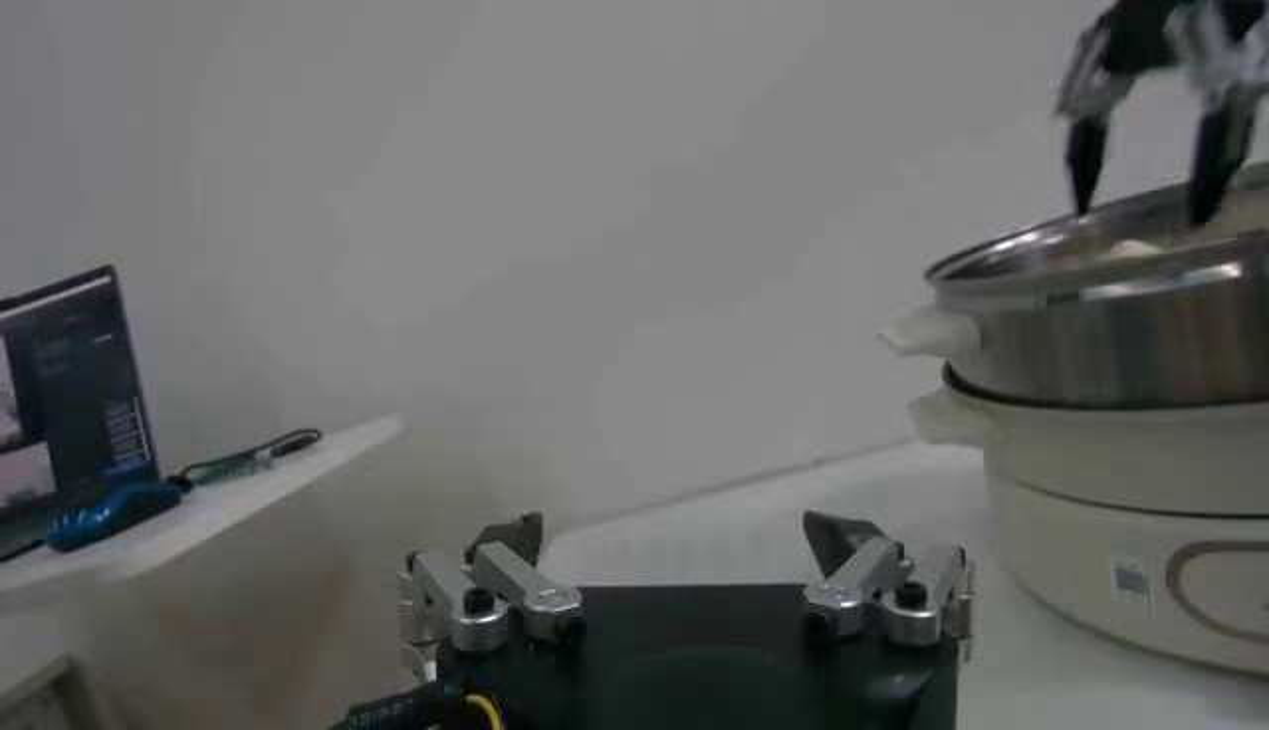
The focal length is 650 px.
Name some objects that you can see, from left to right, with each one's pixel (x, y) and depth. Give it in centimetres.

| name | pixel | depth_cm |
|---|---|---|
| laptop | [74, 419] | 69.1 |
| blue computer mouse | [131, 504] | 50.6 |
| white electric cooker | [1107, 367] | 31.1 |
| stainless steel steamer pot | [1123, 304] | 29.7 |

